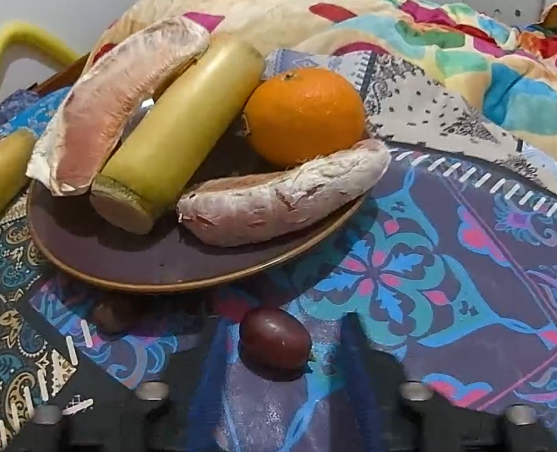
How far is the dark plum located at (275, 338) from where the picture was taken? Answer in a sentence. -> The z-distance from the camera to the dark plum located at (275, 338) is 4.5 in.
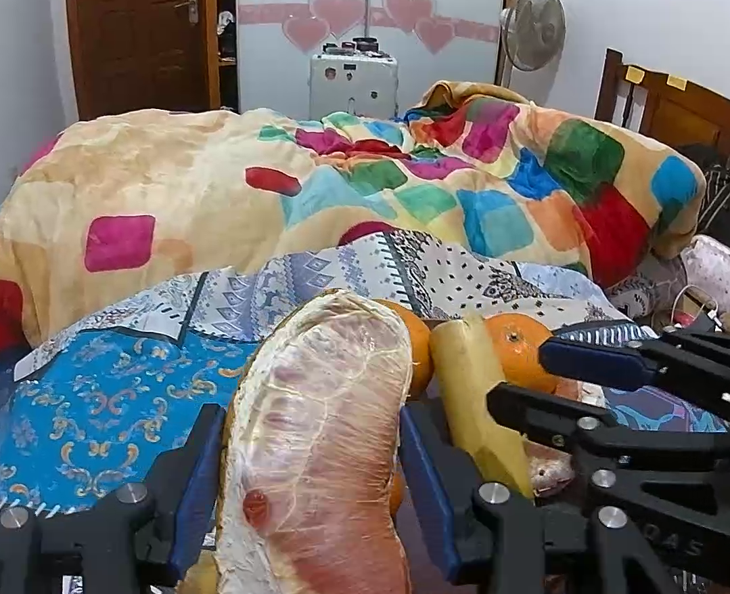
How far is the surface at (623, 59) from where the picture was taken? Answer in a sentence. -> The z-distance from the camera to the surface at (623, 59) is 48.1 in.
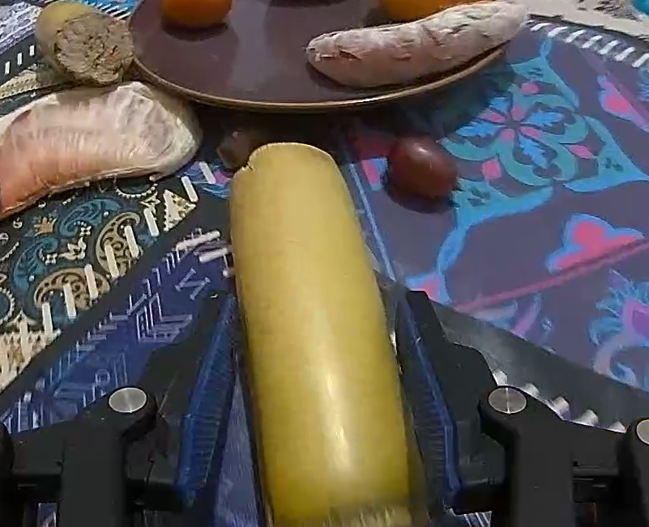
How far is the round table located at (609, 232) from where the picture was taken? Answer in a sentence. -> The z-distance from the camera to the round table located at (609, 232) is 6.2 in.
